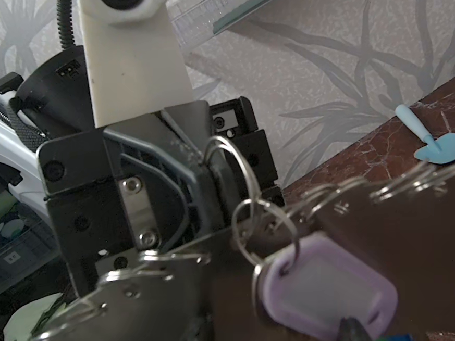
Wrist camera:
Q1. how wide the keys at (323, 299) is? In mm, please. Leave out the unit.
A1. 22

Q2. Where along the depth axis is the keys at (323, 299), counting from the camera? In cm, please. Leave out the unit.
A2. 8

